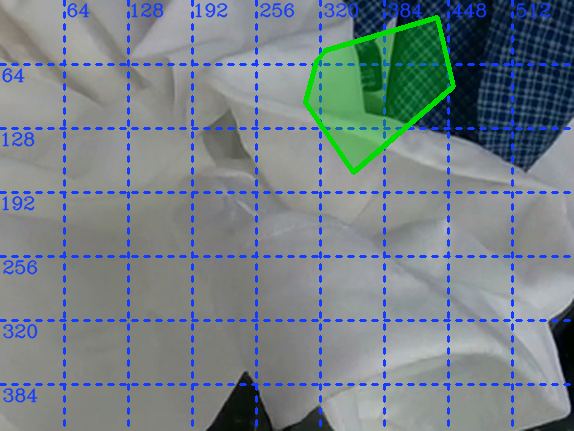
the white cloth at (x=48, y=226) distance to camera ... 0.278 m
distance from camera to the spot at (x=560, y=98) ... 0.355 m
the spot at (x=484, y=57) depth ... 0.366 m
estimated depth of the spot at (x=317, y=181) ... 0.288 m
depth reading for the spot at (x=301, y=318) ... 0.122 m
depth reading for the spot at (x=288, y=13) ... 0.355 m
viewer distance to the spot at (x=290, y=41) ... 0.331 m
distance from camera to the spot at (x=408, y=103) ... 0.397 m
